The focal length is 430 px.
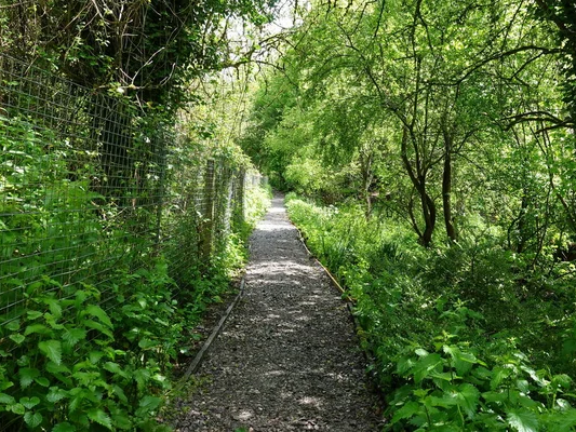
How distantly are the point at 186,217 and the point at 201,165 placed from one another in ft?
4.12

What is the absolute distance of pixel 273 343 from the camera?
18.2 feet

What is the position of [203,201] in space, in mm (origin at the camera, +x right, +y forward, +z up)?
(-1517, 7729, 262)

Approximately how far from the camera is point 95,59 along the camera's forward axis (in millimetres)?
5581

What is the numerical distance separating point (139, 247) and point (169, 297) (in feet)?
2.13

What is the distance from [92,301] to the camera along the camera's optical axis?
11.0ft

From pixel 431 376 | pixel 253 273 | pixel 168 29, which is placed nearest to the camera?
pixel 431 376

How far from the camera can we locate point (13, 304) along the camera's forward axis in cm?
249

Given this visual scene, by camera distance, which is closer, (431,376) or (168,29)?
(431,376)

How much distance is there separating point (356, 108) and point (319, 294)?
3936mm

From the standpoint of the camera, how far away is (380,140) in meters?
12.6

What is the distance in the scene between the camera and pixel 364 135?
32.7 ft

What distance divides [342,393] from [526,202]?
17.8ft

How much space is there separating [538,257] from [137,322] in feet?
21.8

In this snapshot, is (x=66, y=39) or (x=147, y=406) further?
(x=66, y=39)

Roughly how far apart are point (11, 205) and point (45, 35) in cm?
383

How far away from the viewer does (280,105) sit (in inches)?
1413

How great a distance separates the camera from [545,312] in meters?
4.57

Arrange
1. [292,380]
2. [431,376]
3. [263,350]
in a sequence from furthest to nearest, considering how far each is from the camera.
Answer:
1. [263,350]
2. [292,380]
3. [431,376]

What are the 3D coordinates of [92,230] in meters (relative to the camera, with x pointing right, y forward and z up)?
(-1.59, 3.48, -0.12)

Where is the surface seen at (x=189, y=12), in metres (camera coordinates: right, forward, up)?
(-1.43, 6.25, 2.96)

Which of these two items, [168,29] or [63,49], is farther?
[168,29]

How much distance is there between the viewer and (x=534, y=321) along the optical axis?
14.1 feet
